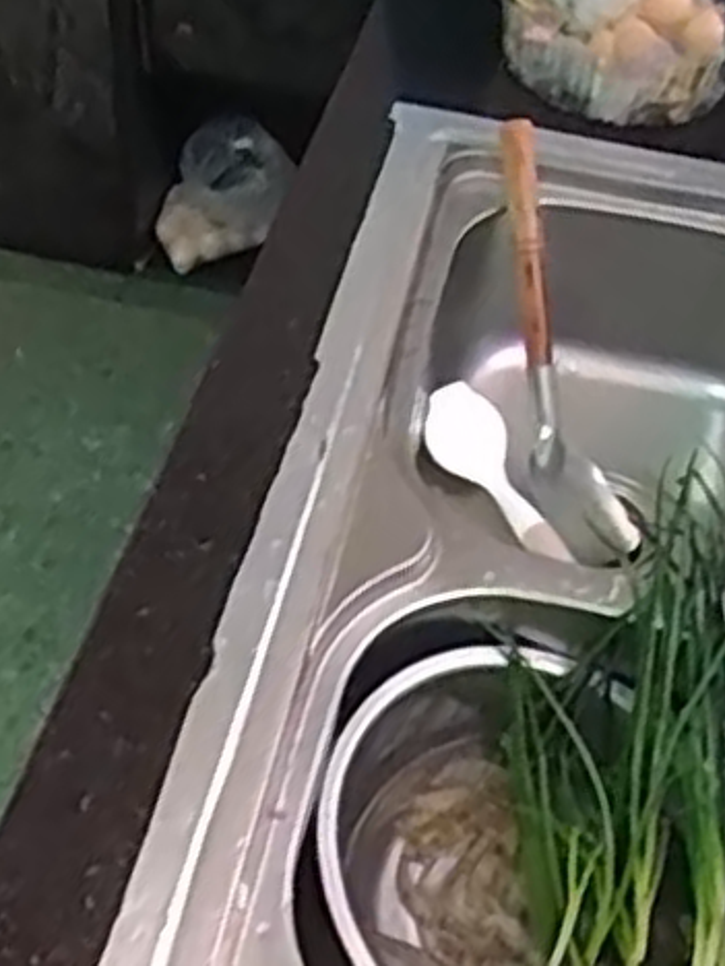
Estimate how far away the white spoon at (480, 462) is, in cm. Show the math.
Edges: (457, 380), (547, 557)
Real span parallel to the image plane ≈ 15.2 cm
Apparent span = √((547 − 457)² + (557 − 380)²) = 199 px
Focal length ≈ 1300 px
Depth = focal length × real span / apparent span = 1300 × 15.2 / 199 = 99.3 cm
